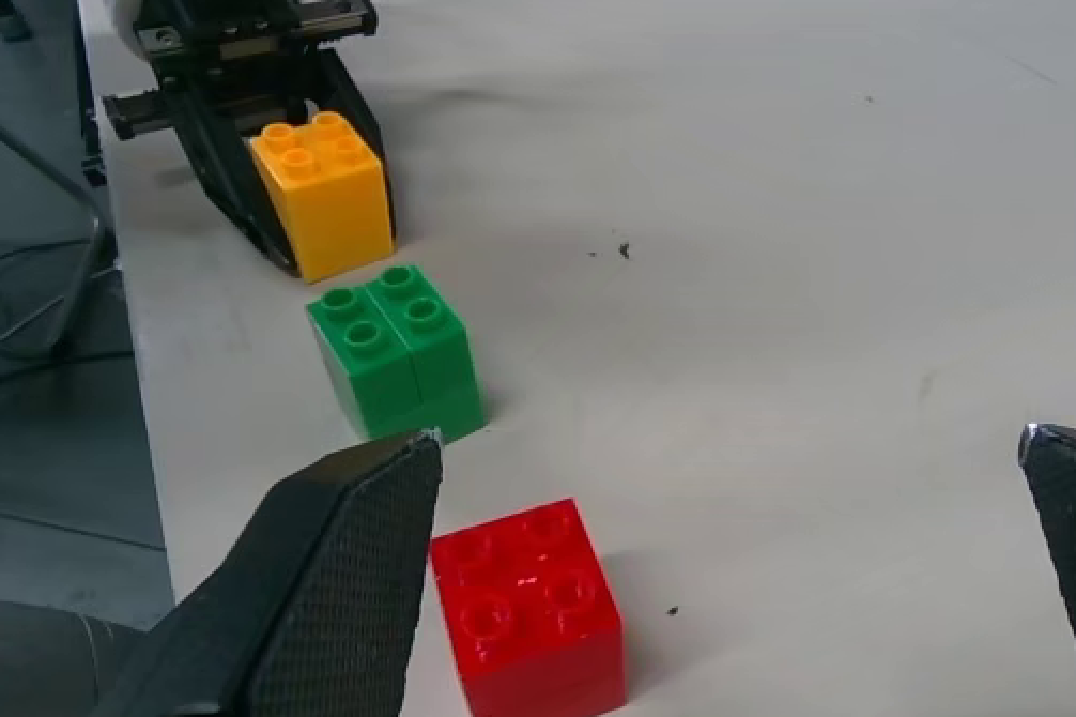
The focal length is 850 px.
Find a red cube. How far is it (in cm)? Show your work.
Pixel: (527, 604)
Edges: (455, 648), (612, 600)
Apparent span = sqrt((612 - 455)**2 + (648 - 600)**2) = 164 px
Real span ~ 2.9 cm
Depth = focal length * real span / apparent span = 850 * 2.9 / 164 = 15.0 cm
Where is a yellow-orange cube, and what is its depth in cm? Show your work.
Pixel: (324, 176)
Edges: (303, 125), (360, 264)
Apparent span = sqrt((360 - 303)**2 + (264 - 125)**2) = 150 px
Real span ~ 4.6 cm
Depth = focal length * real span / apparent span = 850 * 4.6 / 150 = 26.1 cm
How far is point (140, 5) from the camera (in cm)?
28.1
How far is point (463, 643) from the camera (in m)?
0.150
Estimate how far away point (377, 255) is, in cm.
27.8
